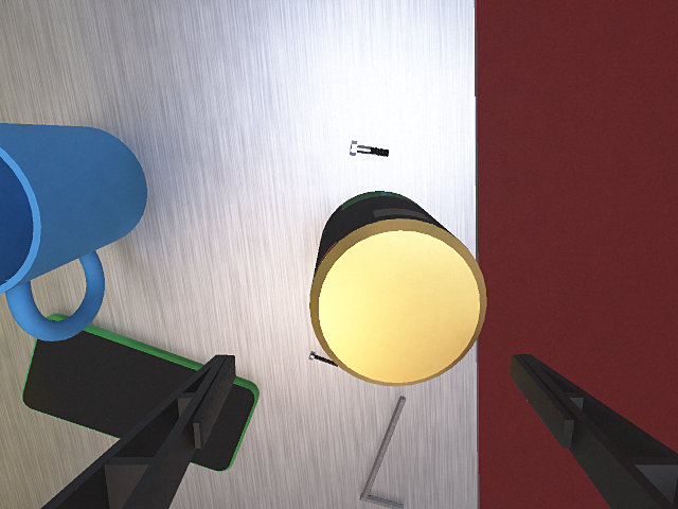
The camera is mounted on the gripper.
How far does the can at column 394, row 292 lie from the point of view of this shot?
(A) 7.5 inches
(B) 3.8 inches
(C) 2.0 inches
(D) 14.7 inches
(A) 7.5 inches
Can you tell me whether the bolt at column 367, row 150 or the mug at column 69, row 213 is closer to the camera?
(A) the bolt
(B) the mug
(B) the mug
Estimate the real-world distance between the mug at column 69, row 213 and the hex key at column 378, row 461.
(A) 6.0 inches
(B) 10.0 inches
(B) 10.0 inches
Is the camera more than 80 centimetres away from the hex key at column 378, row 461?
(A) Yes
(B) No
(B) No
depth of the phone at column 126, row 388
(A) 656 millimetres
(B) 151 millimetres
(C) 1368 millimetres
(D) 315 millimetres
(D) 315 millimetres
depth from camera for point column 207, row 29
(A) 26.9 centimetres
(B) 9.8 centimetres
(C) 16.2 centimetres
(A) 26.9 centimetres
